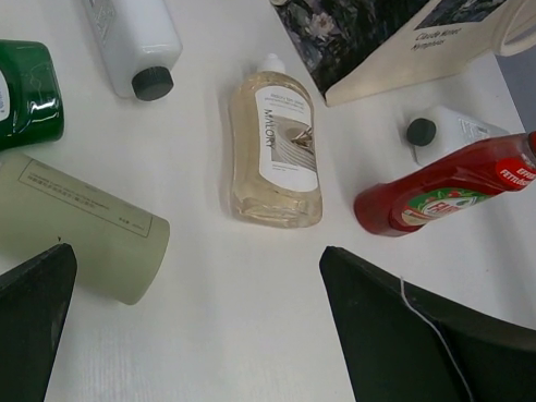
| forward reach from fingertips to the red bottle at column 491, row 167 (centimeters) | 17.7 |
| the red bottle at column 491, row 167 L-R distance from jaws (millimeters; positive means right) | 247 |
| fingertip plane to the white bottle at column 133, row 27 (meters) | 0.251 |
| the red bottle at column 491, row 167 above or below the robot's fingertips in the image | above |
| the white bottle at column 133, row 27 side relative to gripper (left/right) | left |
